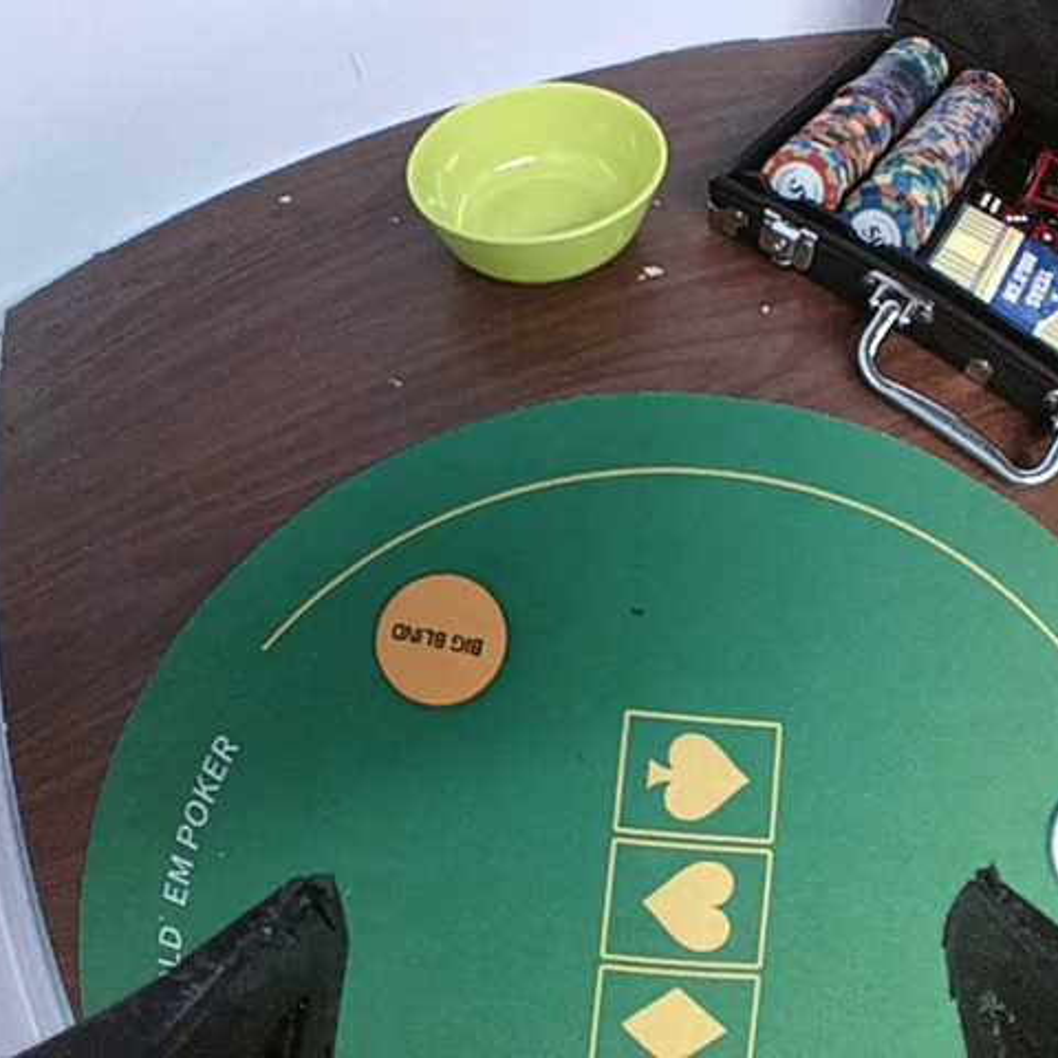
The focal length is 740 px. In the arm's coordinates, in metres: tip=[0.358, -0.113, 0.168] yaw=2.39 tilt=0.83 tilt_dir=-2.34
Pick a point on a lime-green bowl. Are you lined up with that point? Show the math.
Lime-green bowl: at (536, 177)
Going straight down, the gripper lands at: (643, 877)
Gap right in the image ≈ -0.053 m
Gap up in the image ≈ 0.307 m
Image right, in the arm's axes = (cos(yaw), sin(yaw)) = (cos(2.39), sin(2.39)) = (-0.731, 0.683)
Image up, in the arm's axes = (-sin(yaw), cos(yaw)) = (-0.683, -0.731)
Move = gap right × image right + gap up × image up = -0.053 × (-0.731, 0.683) + 0.307 × (-0.683, -0.731) = (-0.171, -0.261) m
New position = tip + move = (0.358, -0.113) + (-0.171, -0.261) = (0.187, -0.374) m
Length of the move = √((-0.171)² + (-0.261)²) = 0.312 m
Lined up (within 0.02 m)? 0.312 ≥ 0.02, so no
